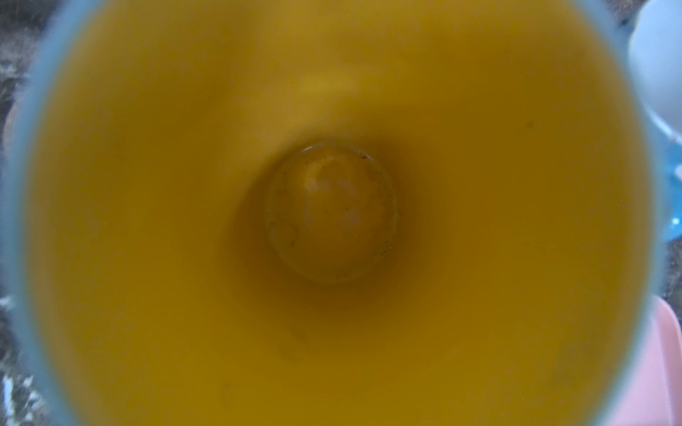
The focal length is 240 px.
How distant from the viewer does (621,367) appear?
43mm

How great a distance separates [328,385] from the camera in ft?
0.218

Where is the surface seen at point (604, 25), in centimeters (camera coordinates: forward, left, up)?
(4.3, -4.8, 3.2)

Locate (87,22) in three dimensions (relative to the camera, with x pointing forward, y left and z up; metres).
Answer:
(0.040, 0.042, 0.030)

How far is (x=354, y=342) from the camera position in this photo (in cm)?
8.0

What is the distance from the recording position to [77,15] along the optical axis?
3.9 centimetres

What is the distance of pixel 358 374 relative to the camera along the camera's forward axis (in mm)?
71

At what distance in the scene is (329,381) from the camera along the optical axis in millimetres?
68

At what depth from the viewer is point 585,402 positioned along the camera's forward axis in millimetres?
44

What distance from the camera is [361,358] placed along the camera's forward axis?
7.8cm

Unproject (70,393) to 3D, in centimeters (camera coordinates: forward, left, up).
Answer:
(4.1, 4.6, -2.9)

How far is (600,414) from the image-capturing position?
4.2 centimetres
